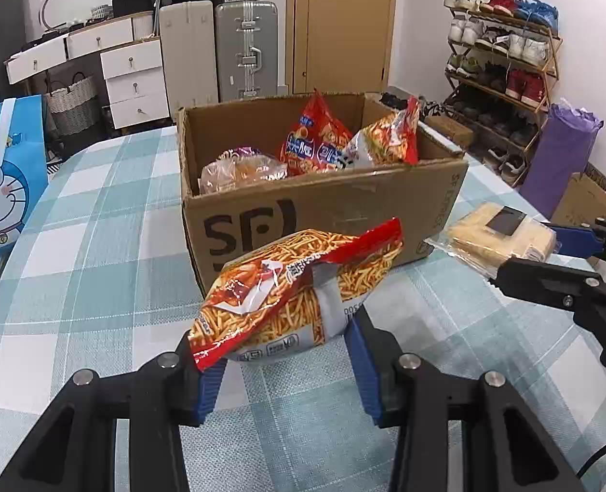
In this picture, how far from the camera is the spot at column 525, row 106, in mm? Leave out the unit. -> 1028
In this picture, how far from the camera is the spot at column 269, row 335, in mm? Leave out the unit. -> 92
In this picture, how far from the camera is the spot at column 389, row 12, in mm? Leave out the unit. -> 1845
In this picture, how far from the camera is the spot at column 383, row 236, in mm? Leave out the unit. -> 108
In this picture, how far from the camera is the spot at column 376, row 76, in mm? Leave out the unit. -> 2258
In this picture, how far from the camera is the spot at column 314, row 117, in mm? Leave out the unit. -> 229
